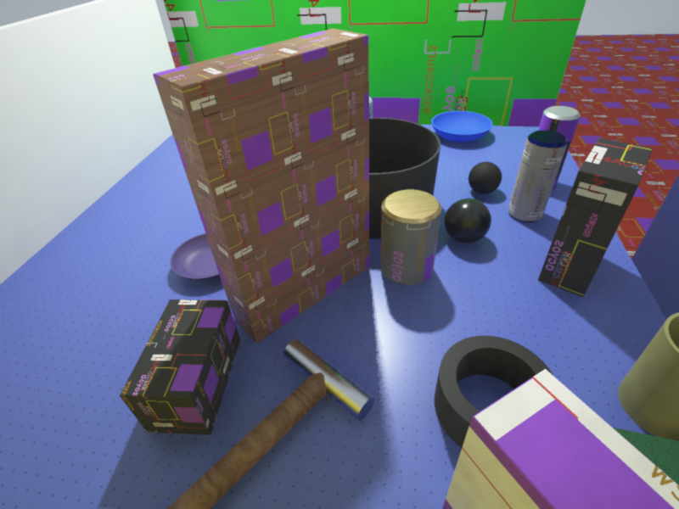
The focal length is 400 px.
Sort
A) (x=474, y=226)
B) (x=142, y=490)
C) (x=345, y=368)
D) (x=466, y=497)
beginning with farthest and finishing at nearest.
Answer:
(x=474, y=226) → (x=345, y=368) → (x=142, y=490) → (x=466, y=497)

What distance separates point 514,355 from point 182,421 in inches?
12.98

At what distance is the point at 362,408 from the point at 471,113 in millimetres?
754

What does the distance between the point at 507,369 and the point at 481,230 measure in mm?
218

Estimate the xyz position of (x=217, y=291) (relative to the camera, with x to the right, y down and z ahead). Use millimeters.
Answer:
(-169, 51, 555)

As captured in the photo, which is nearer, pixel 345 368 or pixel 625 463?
pixel 625 463

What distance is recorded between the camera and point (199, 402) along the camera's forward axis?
37.0cm

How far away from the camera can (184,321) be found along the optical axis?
421mm

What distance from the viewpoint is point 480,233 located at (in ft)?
1.872

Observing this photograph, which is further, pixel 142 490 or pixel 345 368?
pixel 345 368

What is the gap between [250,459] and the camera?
36.0 cm

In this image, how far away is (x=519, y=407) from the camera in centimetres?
23.1

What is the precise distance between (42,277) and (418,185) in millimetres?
574

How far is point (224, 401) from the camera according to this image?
1.398 ft

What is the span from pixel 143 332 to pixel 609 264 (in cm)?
63.0

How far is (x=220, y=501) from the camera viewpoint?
353 mm

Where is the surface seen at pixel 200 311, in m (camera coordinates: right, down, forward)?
(-0.149, 0.062, 0.431)

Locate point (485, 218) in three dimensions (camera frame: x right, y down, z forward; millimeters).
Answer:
(205, -51, 565)

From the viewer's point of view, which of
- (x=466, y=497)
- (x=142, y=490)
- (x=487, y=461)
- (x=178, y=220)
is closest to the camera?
(x=487, y=461)

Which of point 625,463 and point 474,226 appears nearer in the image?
point 625,463

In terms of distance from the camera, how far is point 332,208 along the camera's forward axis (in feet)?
1.518

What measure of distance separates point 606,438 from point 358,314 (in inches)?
12.53

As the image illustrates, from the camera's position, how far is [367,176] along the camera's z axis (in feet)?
1.574
